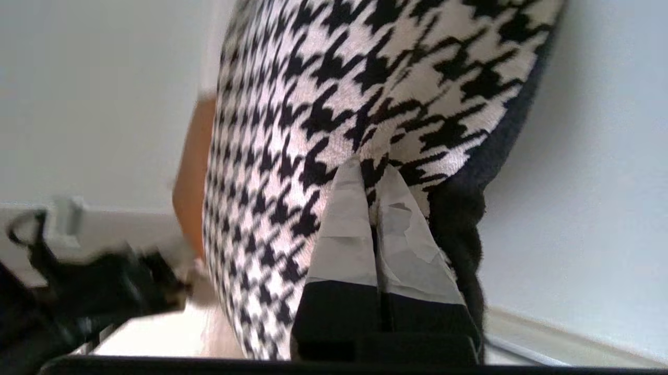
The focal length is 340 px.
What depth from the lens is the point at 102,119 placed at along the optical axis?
0.49 metres

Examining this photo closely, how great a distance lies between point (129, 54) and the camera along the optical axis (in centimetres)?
50.5

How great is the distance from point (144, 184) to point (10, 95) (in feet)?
0.64

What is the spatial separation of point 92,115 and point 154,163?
0.357 feet

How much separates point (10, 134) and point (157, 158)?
0.588 ft

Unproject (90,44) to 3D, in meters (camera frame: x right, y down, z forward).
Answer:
(-0.350, -0.205, 0.470)

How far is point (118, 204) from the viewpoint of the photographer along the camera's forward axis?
20.90 inches

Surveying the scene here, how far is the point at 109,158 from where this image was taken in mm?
507

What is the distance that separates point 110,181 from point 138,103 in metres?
0.13

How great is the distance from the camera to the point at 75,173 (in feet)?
1.58

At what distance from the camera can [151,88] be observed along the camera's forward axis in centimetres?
53.3

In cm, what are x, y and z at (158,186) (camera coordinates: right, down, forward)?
(-30.0, -0.3, 56.2)

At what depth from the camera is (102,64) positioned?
19.02 inches

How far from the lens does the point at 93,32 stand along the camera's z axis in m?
0.47

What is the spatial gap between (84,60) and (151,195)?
0.719ft

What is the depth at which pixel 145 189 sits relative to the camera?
1.806 feet

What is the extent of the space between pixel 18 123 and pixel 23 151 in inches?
1.41

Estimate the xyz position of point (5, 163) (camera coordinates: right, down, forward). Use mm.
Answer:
(-428, -32, 428)
